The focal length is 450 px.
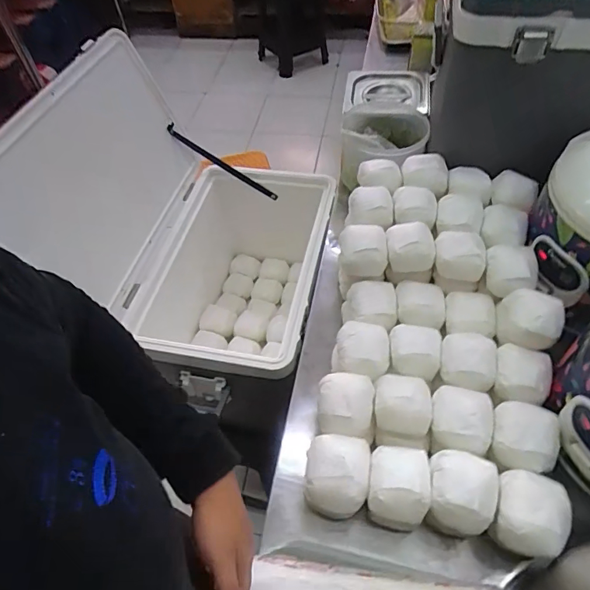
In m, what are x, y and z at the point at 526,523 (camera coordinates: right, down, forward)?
(0.243, 0.241, 0.472)

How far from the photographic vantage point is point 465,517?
0.481 metres

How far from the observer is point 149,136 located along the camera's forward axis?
3.172 feet

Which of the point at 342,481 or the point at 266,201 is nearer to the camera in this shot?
the point at 342,481

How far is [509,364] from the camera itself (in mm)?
585

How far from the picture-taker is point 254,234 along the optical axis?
117.9 centimetres

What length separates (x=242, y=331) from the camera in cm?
102.8

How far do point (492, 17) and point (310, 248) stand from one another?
1.632 feet

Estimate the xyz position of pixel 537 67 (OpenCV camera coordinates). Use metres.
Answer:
(0.347, -0.326, 0.641)

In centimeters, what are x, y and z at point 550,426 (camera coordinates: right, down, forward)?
(30.2, 15.6, 52.9)

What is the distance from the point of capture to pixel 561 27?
58.4 centimetres

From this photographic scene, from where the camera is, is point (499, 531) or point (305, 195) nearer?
point (499, 531)

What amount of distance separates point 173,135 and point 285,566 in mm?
858

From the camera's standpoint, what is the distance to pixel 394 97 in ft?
3.252

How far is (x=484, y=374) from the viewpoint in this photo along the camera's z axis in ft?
1.841

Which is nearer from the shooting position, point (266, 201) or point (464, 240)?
point (464, 240)

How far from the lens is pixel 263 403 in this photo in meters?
0.945

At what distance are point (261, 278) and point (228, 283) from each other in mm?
90

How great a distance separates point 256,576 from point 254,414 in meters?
0.471

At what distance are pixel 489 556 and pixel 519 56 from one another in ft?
2.170

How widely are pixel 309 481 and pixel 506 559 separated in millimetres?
271

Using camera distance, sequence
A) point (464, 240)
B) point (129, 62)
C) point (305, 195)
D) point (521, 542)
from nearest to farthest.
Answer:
point (521, 542) < point (464, 240) < point (129, 62) < point (305, 195)

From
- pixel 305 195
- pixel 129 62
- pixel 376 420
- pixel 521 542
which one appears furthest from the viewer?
pixel 305 195
